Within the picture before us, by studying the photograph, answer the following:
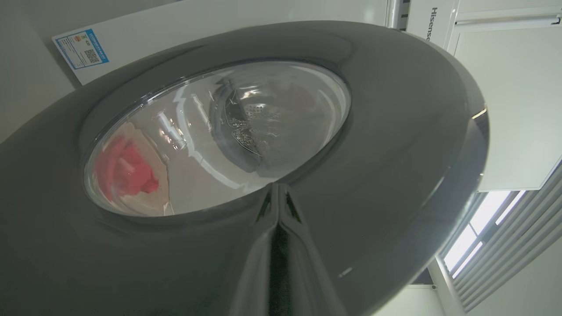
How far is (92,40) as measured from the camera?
0.358 m

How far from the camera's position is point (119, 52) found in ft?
1.221

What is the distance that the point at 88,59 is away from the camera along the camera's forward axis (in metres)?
0.376

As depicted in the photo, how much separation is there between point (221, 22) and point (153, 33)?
120mm

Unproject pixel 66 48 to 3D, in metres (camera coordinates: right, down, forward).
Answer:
(-0.393, -0.221, 0.363)

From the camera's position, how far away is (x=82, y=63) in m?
0.380

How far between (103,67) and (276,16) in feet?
1.102

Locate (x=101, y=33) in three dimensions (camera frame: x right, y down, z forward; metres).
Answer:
(-0.315, -0.238, 0.353)

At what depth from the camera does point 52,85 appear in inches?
15.80

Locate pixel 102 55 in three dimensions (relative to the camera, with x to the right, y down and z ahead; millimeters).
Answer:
(-330, -208, 374)

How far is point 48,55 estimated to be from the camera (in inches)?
14.51

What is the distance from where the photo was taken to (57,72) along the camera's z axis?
1.271ft

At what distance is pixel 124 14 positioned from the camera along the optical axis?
0.340 metres

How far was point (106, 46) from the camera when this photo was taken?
366mm
